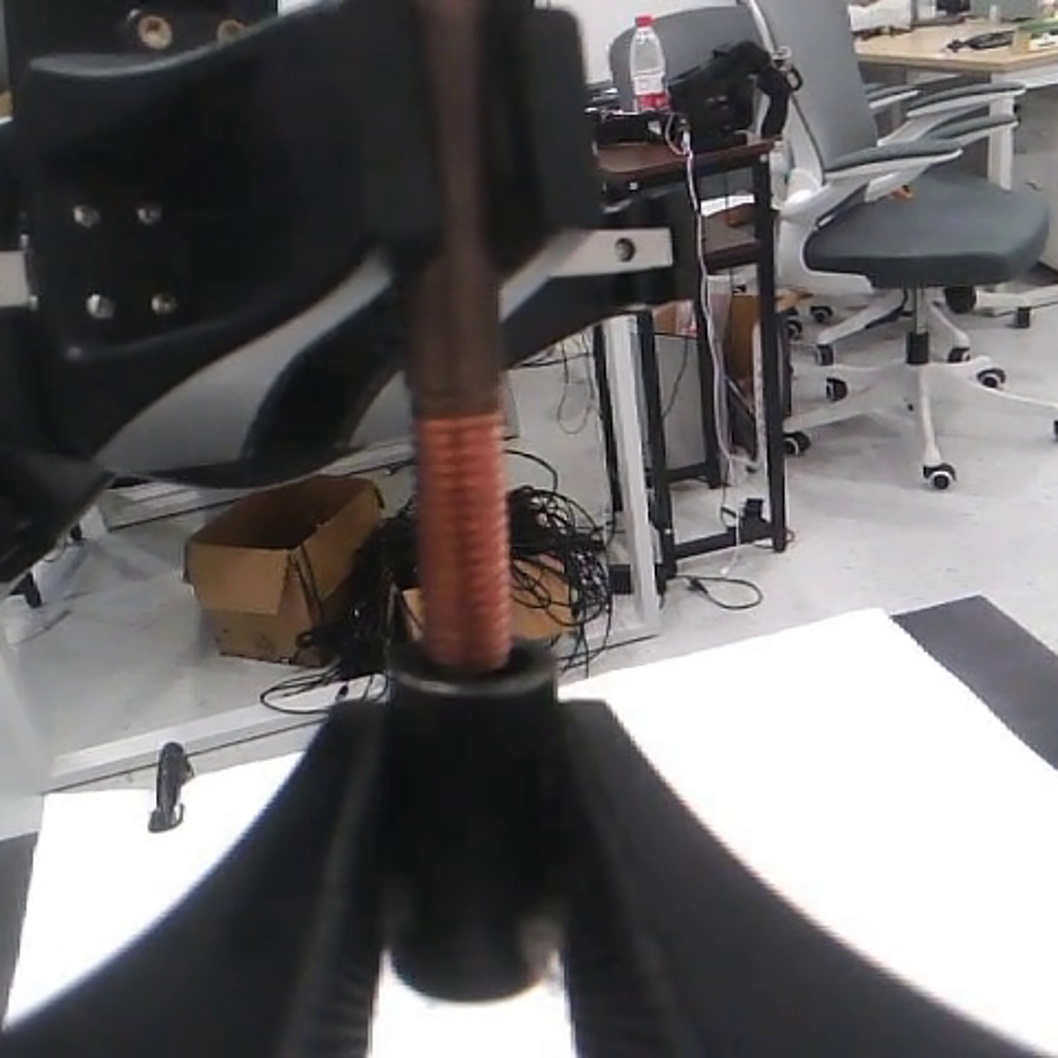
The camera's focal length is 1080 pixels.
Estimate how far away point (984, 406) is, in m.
2.588
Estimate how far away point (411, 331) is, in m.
0.103
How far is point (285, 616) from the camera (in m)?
2.080
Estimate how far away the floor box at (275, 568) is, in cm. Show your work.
Physical size ≈ 32.5 cm
Edge pixels: (186, 568), (351, 568)
Size in pixels = 351 − 186 = 165 px
Depth = focal length × physical size / size in pixels = 1080 × 32.5 / 165 = 212.7 cm
